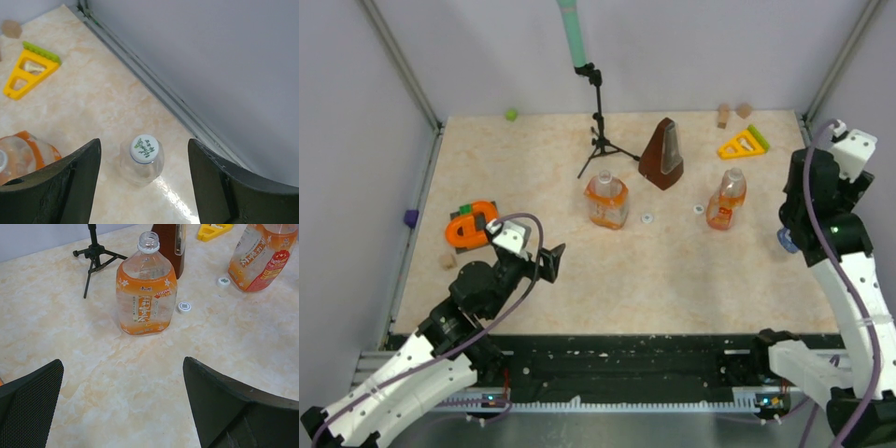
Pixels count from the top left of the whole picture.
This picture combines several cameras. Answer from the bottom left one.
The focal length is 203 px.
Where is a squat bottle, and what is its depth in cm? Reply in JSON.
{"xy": [146, 289], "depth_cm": 31.0}
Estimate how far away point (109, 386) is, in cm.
36.3
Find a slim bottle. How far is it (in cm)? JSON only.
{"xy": [261, 252], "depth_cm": 41.7}
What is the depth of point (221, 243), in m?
0.616
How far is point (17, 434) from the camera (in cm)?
8.2
